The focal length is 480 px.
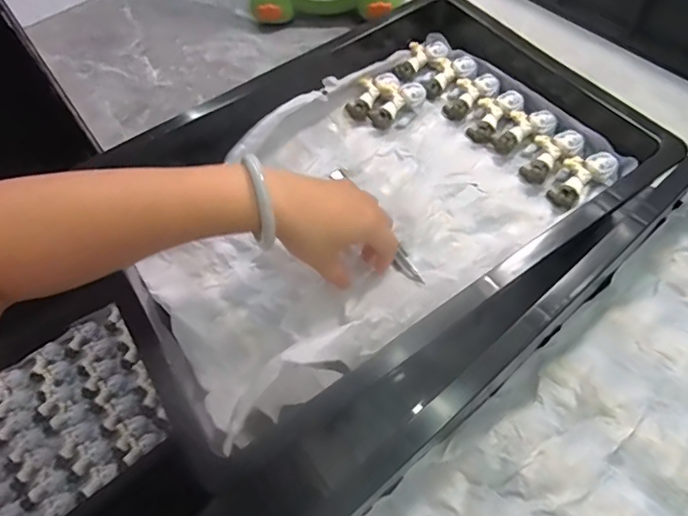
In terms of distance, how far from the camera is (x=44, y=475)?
0.67 meters

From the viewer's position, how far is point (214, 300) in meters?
0.41

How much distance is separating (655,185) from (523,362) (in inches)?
6.91

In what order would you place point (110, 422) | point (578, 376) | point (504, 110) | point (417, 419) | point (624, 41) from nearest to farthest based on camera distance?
1. point (417, 419)
2. point (578, 376)
3. point (504, 110)
4. point (624, 41)
5. point (110, 422)

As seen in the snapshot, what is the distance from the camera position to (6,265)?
11.03 inches

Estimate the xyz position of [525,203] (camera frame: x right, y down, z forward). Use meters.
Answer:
(0.168, -0.051, 0.441)

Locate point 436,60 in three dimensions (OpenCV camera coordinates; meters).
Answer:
(0.101, -0.217, 0.518)

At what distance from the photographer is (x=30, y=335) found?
719 mm

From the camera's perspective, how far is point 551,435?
0.34 m

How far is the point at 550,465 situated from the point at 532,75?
15.17 inches

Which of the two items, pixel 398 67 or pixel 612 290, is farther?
pixel 398 67

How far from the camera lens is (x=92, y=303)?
74.3 cm

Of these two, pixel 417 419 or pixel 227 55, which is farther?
pixel 227 55

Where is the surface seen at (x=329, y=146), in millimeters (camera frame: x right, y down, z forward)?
(-15, -116, 489)

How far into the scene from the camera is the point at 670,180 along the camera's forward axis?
0.38m

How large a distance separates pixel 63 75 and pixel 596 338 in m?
0.70

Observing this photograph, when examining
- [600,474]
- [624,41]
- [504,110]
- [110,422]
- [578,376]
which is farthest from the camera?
[110,422]

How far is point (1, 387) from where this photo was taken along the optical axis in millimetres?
730

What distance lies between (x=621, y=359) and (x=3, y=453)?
31.93 inches

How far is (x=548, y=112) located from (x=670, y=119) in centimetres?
14.5

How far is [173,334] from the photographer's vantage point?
1.268 feet

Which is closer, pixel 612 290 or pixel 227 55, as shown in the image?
pixel 612 290

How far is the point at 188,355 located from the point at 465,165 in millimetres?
305
